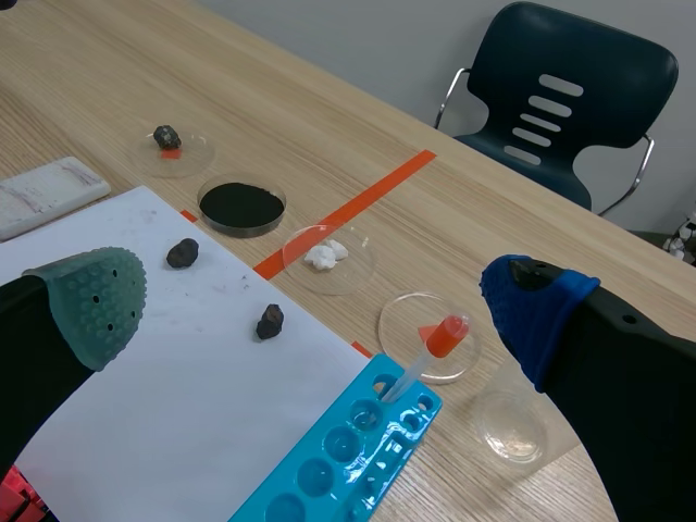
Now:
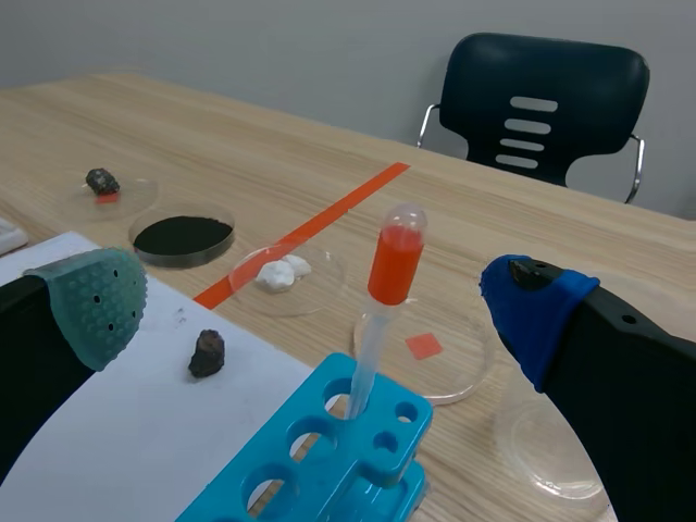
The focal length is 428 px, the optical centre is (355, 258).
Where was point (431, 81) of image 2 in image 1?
[466, 40]
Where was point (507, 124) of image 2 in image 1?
[530, 100]
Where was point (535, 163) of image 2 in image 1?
[549, 142]
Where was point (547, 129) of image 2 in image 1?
[568, 113]
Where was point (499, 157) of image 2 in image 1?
[516, 129]
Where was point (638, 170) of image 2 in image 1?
[642, 169]
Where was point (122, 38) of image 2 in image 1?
out of view
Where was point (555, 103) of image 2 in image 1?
[581, 89]
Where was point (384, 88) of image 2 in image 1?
[418, 39]
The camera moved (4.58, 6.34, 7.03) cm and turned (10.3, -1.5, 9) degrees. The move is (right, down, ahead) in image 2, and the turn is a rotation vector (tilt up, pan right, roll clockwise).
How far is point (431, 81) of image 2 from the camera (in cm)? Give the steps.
Match in image 1: (466, 40)
Lens distortion: small
Corrected for the turn = (466, 40) rotated by (-10.3, 1.5, -9) degrees = (442, 114)
Disparity in y = 114 - 81 = 33 px
Pixels from centre = 114 - 258 = -144 px
Depth = (focal length * move down - pixels from centre * move ahead) / disparity = (428 * 6.34 - (-144) * 7.03) / 33 = (2713.52 - (-1012.32)) / 33 = 3725.84 / 33 = 112.9 cm
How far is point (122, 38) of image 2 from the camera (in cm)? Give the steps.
Match in image 1: out of view, so can't triangulate
Depth by eye: about 118.2 cm
